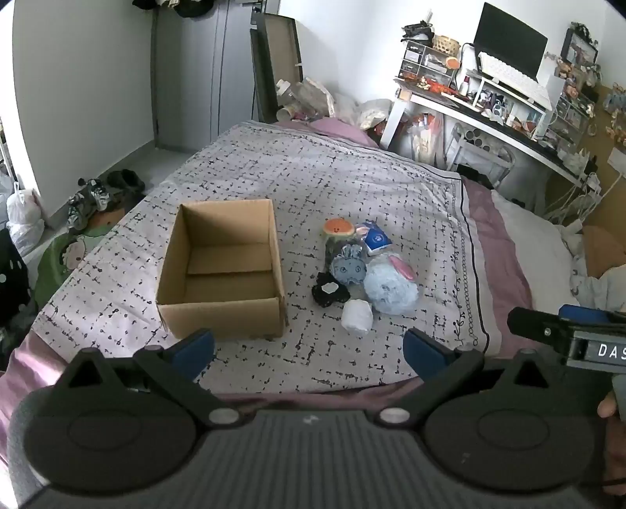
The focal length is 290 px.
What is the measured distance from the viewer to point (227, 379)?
13.52 inches

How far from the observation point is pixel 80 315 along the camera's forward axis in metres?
0.347

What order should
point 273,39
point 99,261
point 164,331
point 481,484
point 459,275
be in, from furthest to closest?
point 273,39, point 459,275, point 99,261, point 164,331, point 481,484

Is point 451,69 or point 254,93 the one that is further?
point 254,93

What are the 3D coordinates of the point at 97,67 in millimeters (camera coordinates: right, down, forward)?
(-1065, -967, 910)

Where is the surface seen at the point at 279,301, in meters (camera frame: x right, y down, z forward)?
(-0.035, 0.047, 0.337)

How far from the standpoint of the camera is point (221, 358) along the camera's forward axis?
365 mm

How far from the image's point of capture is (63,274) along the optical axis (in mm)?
877

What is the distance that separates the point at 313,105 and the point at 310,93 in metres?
0.056

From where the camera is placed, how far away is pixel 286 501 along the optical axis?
0.122 feet

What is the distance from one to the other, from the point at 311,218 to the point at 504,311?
1.437 feet

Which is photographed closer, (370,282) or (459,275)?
(370,282)

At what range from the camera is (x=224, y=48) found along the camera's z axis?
117.4 cm

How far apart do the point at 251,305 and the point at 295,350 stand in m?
0.107

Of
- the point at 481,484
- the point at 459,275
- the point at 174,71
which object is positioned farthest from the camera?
the point at 174,71

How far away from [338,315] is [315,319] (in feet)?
0.117

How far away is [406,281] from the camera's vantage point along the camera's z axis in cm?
40.3

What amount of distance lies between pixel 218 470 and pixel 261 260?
0.449 metres

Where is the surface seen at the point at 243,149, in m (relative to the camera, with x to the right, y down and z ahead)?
(-0.188, -0.314, 0.763)

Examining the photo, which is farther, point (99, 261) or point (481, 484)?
point (99, 261)

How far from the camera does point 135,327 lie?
1.210 feet

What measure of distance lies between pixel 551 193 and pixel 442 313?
1.214 m

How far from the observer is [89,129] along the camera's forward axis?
1.067 meters
